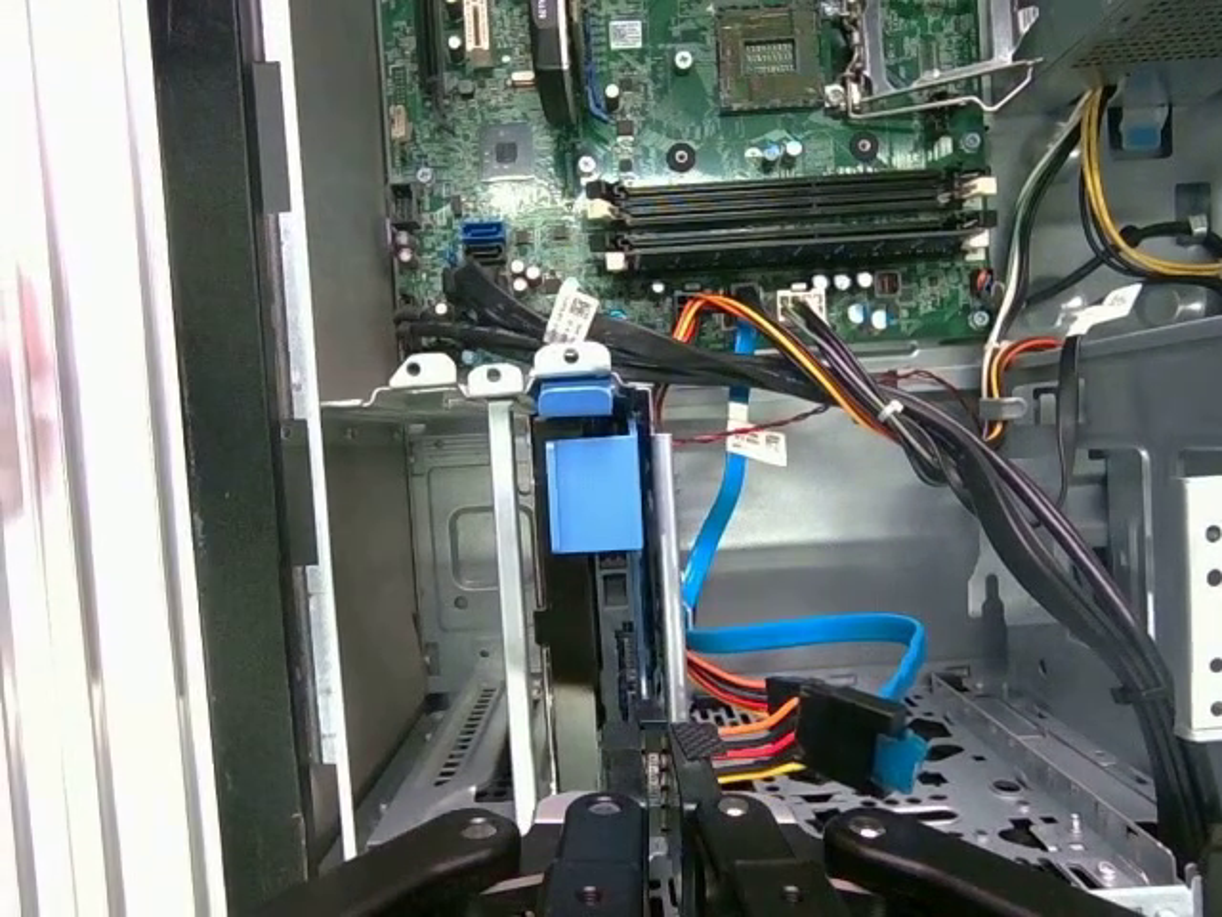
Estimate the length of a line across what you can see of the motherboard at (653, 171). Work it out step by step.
Physical span ≈ 24.1 cm
Edge pixels: (390, 171), (986, 171)
Span in the image = 986 - 390 = 596 px
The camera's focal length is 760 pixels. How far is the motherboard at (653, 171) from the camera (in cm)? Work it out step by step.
Depth = focal length · physical span / span in the image = 760 · 24.1 / 596 = 30.7 cm
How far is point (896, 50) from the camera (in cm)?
30.7
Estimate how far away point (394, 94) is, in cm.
30.9
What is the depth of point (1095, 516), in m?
0.319
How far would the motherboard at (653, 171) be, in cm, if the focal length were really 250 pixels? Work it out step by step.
Depth = focal length · physical span / span in the image = 250 · 24.1 / 596 = 10.1 cm
